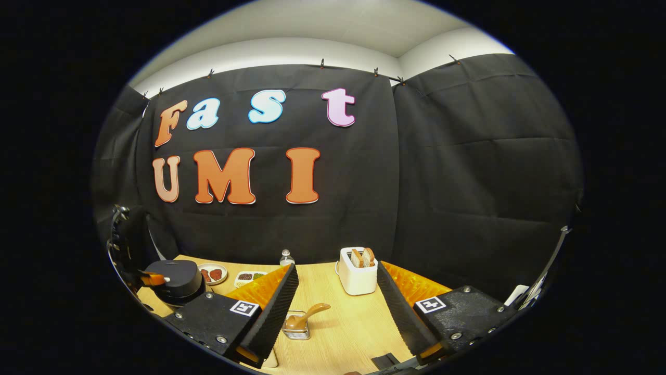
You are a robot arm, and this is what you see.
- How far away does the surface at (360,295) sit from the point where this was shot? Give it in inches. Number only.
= 21
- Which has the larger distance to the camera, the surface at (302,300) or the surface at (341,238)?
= surface at (341,238)
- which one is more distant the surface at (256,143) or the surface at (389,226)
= surface at (389,226)
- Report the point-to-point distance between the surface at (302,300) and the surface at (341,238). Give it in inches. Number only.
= 18
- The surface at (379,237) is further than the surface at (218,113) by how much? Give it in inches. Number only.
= 12
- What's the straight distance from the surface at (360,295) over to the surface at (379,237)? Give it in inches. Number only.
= 19
